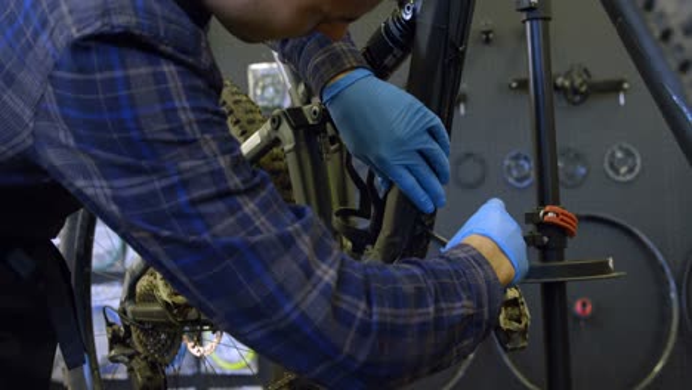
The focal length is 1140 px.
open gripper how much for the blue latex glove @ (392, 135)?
about 0.09 m

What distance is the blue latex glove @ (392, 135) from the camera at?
about 1.26 m

